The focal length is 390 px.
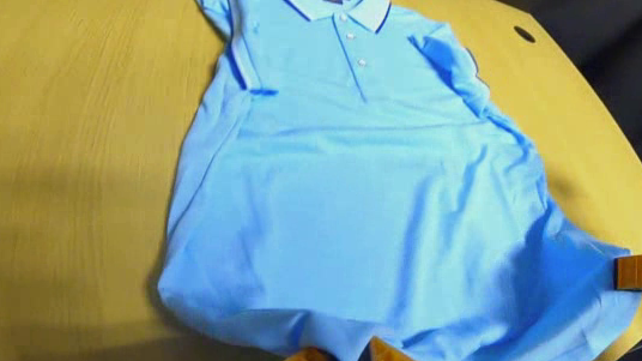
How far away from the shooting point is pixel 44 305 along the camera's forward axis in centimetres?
16.3

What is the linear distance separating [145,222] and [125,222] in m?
0.013

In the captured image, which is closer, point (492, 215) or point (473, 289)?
point (473, 289)

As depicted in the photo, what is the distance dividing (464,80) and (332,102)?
0.172 metres

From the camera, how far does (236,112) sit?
0.276 m

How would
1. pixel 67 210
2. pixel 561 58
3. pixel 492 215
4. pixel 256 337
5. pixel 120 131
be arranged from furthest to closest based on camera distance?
pixel 561 58 → pixel 492 215 → pixel 120 131 → pixel 67 210 → pixel 256 337

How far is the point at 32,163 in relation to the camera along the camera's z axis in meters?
0.207

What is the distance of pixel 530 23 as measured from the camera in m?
0.669

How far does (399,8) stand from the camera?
482 millimetres

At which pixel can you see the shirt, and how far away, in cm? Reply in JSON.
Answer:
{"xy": [356, 186], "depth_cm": 27.8}

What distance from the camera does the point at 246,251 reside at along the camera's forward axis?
224 millimetres

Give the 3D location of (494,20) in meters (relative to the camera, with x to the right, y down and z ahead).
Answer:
(0.309, -0.329, 0.587)

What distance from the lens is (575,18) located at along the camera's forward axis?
67.5 cm

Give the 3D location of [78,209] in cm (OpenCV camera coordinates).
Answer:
(-15.1, 2.1, 20.3)

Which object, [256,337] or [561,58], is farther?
[561,58]

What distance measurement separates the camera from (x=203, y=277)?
20.5 cm

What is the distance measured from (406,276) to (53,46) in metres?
0.373

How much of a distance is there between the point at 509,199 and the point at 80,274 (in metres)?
0.340
